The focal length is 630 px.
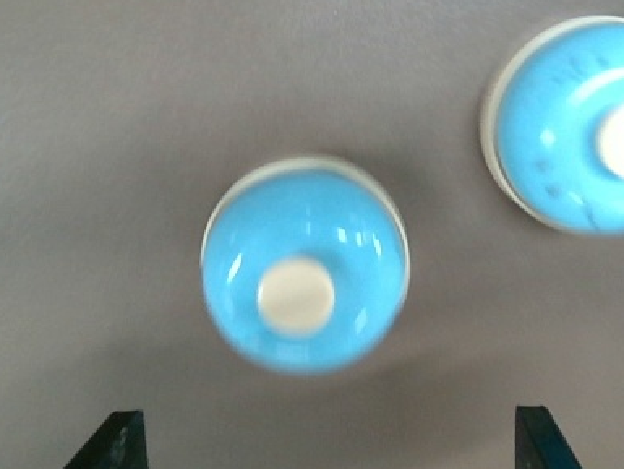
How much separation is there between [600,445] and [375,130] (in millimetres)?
134

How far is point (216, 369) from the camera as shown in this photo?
0.713 feet

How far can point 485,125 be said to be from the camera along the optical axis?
0.594ft

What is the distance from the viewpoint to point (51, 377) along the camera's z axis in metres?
0.223

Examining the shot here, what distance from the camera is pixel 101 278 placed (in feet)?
0.697

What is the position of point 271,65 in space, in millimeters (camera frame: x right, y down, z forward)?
(-12, -51, 189)

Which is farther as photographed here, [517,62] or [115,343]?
[115,343]

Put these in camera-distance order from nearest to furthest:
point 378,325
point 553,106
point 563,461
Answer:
point 563,461 < point 553,106 < point 378,325

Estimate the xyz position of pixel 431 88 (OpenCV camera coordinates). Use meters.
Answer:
(0.037, -0.045, 0.187)

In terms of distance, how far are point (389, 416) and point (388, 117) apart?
101mm

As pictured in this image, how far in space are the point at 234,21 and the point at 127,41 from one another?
0.033m

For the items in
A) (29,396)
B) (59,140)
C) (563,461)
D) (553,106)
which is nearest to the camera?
(563,461)

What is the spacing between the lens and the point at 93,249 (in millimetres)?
210

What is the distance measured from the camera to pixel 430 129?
0.190 m

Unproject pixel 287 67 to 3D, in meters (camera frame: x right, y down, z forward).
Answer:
(-0.007, -0.051, 0.189)

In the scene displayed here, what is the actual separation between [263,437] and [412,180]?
0.102 metres

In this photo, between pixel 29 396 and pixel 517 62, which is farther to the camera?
pixel 29 396

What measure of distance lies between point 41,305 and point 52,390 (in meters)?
0.030

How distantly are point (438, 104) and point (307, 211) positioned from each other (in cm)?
5.6

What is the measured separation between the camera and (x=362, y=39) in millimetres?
185

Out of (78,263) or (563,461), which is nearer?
(563,461)

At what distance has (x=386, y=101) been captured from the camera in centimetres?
18.9

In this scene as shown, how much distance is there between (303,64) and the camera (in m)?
0.188
